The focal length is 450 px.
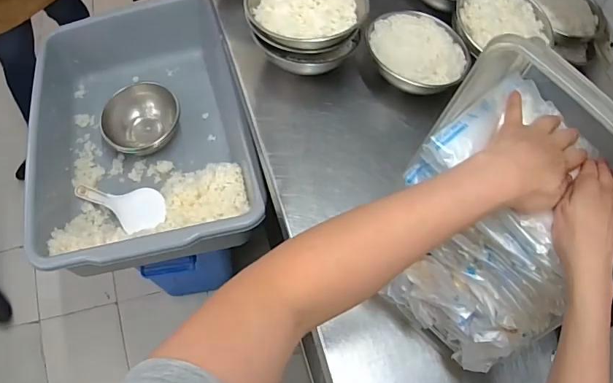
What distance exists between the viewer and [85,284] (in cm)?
132.9

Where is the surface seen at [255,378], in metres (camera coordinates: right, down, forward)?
(-0.029, 0.111, 0.250)

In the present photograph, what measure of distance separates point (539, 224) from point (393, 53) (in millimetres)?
402

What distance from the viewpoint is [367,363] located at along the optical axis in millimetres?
514

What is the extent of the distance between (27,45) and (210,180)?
96.2cm

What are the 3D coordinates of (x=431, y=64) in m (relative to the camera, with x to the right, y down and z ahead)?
(0.195, -0.197, 0.659)

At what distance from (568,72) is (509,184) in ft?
0.346

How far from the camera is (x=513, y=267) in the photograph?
1.269 ft

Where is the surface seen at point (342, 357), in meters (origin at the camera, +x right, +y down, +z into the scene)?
(0.046, 0.198, 0.514)

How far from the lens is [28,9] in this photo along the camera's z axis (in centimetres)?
113.7

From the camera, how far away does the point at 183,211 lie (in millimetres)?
749

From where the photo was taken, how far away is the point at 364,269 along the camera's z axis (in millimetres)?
309

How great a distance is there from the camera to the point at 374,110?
27.10 inches

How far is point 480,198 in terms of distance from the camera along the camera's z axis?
1.084 ft

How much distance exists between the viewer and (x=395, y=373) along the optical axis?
0.508 meters
